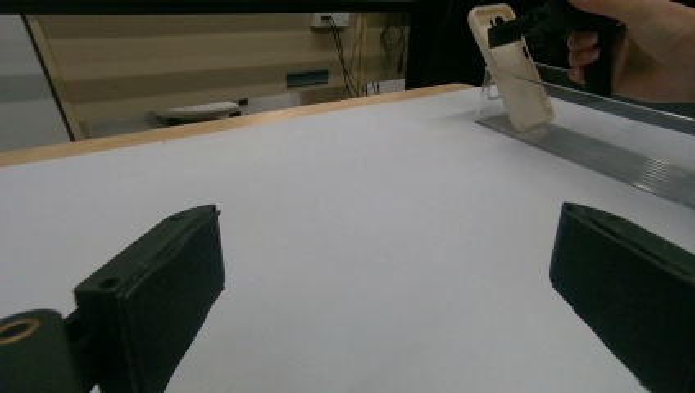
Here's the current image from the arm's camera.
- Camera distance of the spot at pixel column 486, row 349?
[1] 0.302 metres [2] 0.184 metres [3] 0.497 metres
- 2
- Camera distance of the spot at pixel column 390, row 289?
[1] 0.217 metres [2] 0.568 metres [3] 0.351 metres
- 1
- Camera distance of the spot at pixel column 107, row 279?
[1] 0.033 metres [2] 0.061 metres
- 2
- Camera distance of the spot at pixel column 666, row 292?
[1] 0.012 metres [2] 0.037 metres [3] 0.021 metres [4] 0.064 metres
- 4
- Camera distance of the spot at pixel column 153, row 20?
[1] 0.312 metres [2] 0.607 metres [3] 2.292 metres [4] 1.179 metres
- 4
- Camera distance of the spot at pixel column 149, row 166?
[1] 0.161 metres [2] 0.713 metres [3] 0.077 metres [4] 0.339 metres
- 4
